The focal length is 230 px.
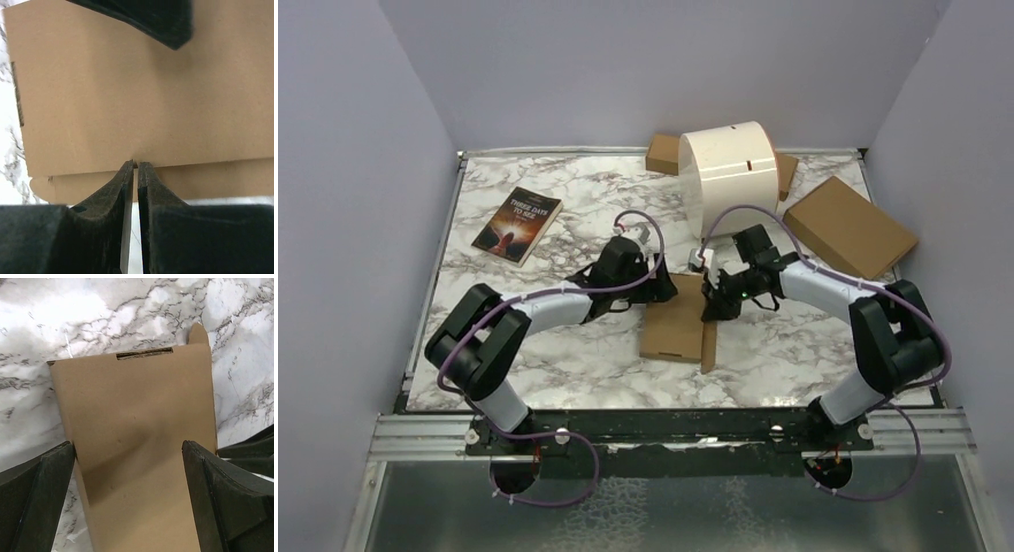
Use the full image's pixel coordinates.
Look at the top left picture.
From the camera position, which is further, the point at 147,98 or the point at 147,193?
the point at 147,98

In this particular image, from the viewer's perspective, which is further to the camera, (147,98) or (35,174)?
(35,174)

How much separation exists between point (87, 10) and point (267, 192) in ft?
0.583

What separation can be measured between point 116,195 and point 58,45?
123 mm

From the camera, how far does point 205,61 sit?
135 mm

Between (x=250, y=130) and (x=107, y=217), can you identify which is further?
(x=250, y=130)

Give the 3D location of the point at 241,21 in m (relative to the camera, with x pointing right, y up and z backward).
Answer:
(0.061, 0.067, -0.127)

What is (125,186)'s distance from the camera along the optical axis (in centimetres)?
10.0

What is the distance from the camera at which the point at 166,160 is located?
148 millimetres

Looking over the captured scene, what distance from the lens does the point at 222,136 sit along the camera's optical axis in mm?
137

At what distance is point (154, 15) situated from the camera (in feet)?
0.297

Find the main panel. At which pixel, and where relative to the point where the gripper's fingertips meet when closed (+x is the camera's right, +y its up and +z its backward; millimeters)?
(157, 85), offset (13, 52, 5)

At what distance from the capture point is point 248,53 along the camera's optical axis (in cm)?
12.8

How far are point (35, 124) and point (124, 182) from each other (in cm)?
10.3

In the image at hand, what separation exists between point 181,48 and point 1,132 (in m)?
0.187

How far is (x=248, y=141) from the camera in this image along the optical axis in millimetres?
133

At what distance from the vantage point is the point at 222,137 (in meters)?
0.137

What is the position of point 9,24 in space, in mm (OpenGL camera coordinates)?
(-95, 84, -170)
